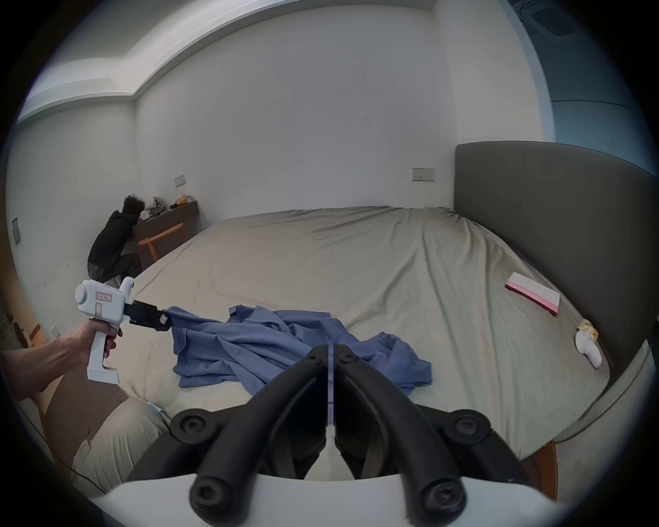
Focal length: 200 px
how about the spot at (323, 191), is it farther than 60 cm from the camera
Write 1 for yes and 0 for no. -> 1
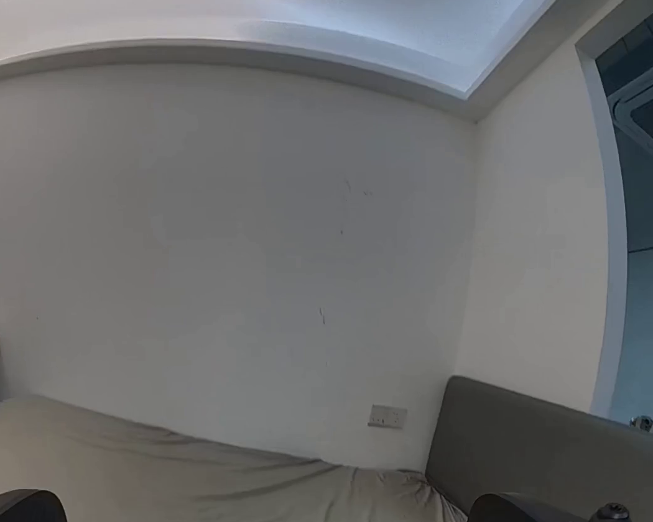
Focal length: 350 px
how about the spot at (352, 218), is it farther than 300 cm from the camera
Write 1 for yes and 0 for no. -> 0
